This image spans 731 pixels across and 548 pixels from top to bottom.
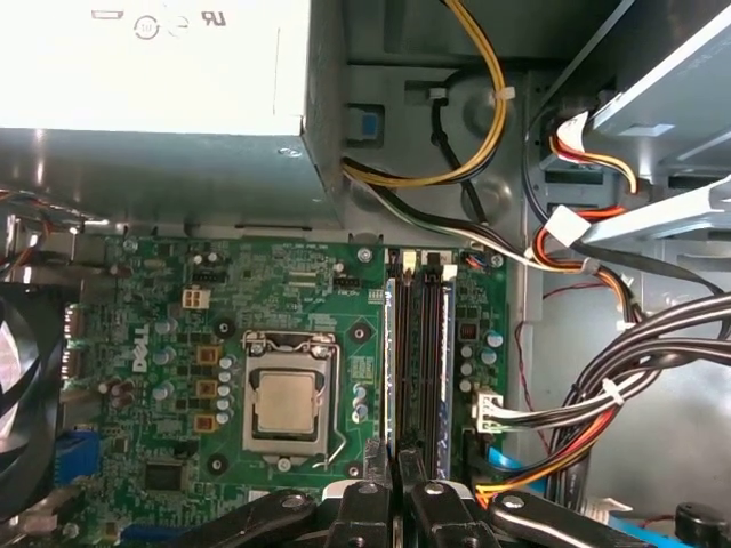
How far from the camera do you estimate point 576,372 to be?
0.264 metres

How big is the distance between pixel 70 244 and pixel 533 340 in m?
0.256

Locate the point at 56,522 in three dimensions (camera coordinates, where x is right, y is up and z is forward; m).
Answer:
(-0.155, -0.122, 0.225)

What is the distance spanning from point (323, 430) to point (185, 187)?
0.144 metres

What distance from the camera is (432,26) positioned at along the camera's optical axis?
0.229 metres

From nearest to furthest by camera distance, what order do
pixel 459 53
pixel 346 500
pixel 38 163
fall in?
pixel 346 500 → pixel 38 163 → pixel 459 53

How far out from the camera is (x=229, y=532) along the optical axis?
0.292 ft

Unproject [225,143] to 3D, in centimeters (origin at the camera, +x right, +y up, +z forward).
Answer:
(-3.7, 3.7, 12.0)

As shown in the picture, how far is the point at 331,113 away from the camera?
177mm

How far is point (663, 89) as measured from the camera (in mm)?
160

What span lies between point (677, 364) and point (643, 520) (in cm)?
13.2

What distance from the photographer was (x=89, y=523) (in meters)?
0.247

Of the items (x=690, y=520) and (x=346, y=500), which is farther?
(x=690, y=520)

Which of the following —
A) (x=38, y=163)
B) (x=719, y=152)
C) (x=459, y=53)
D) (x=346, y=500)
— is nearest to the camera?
(x=346, y=500)

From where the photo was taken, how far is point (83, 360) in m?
0.250

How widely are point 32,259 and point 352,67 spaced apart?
19.9 centimetres

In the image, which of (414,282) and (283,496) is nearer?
(283,496)

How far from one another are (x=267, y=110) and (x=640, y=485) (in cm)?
29.0

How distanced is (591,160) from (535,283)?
0.280 ft

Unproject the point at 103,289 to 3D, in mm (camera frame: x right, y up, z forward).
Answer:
(-140, -5, 242)

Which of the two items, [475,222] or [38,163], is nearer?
[38,163]

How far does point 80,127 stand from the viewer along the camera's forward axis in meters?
0.114

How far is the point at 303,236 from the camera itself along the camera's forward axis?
26.0 cm
